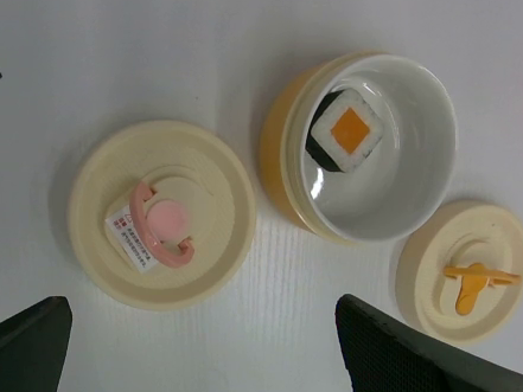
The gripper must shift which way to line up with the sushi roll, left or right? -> Right.
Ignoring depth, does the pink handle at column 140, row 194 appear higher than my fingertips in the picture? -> Yes.
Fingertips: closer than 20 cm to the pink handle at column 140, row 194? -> Yes.
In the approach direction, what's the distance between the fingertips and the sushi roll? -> Around 15.3 cm.
